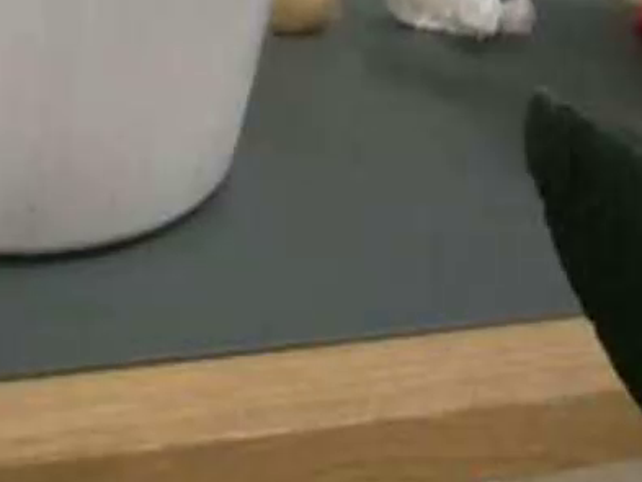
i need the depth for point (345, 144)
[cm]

Around 35.2cm

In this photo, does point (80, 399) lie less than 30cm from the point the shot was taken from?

Yep

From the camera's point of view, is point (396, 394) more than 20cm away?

Yep

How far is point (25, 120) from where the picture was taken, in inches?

Around 8.2in

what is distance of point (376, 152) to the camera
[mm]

Around 353mm

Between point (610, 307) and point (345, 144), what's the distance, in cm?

Around 23.8cm

